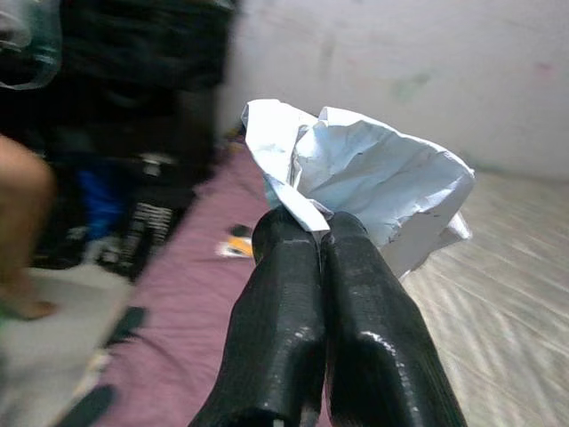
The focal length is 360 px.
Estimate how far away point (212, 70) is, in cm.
100.1
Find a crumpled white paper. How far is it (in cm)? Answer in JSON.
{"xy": [372, 183], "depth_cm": 11.2}
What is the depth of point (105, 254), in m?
1.243
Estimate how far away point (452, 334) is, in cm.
62.5
